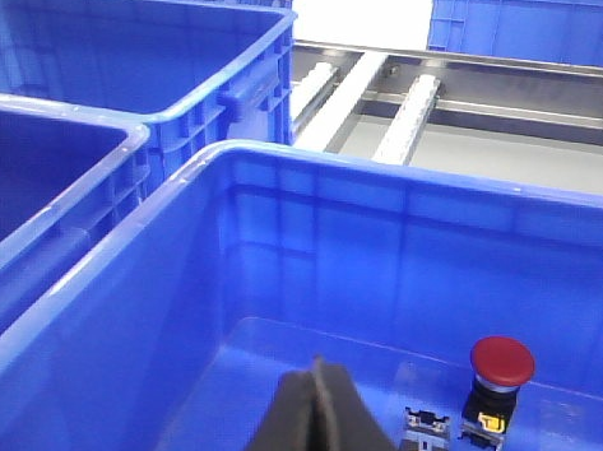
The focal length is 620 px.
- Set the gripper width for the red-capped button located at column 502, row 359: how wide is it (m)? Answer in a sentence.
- The real width of the red-capped button located at column 502, row 359 is roughly 0.036 metres.
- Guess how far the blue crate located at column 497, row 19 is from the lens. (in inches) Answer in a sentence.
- From where the picture was taken, the blue crate located at column 497, row 19 is about 43.0 inches away.
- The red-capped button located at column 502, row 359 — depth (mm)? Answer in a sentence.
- The red-capped button located at column 502, row 359 lies at roughly 376 millimetres from the camera.
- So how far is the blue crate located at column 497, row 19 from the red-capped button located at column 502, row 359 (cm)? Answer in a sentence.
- From the blue crate located at column 497, row 19 to the red-capped button located at column 502, row 359 it is 87.7 centimetres.
